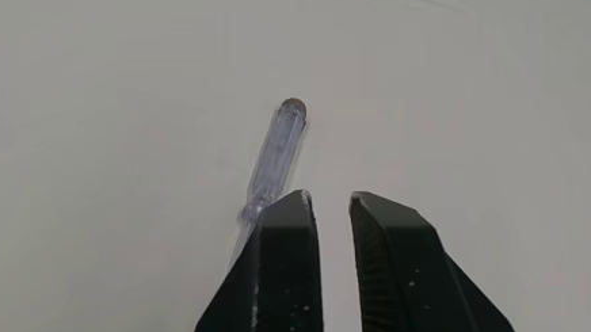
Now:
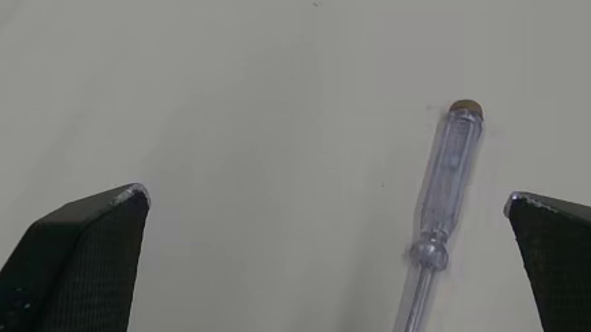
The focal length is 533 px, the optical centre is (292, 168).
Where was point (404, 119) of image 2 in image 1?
[244, 112]
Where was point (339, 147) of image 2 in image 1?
[187, 129]
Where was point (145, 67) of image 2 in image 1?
[14, 56]
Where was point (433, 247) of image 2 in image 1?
[260, 207]
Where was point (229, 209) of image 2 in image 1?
[85, 173]
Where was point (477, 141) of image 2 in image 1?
[302, 131]
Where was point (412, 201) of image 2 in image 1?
[246, 172]
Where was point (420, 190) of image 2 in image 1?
[253, 165]
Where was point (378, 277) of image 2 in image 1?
[214, 229]
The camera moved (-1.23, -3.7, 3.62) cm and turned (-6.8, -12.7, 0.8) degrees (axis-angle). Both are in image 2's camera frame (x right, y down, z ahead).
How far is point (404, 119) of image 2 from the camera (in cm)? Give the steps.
In image 1: (244, 112)
Lens distortion: small
With the camera's turn undone = (244, 112) rotated by (6.8, 12.7, -0.8) degrees = (362, 46)
Shift in y = 46 - 119 = -73 px
Pixels from centre = 46 - 168 = -122 px
Depth = (focal length · move down - pixels from centre · move ahead) / shift = (533 · (-3.7) - (-122) · 3.62) / (-73) = (-1972.1 - (-441.64)) / (-73) = -1530.46 / (-73) = 21.0 cm
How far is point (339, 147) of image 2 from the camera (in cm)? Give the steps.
In image 1: (187, 129)
Lens distortion: small
With the camera's turn undone = (187, 129) rotated by (6.8, 12.7, -0.8) degrees = (305, 66)
Shift in y = 66 - 147 = -81 px
Pixels from centre = 66 - 168 = -102 px
Depth = (focal length · move down - pixels from centre · move ahead) / shift = (533 · (-3.7) - (-102) · 3.62) / (-81) = (-1972.1 - (-369.24)) / (-81) = -1602.86 / (-81) = 19.8 cm
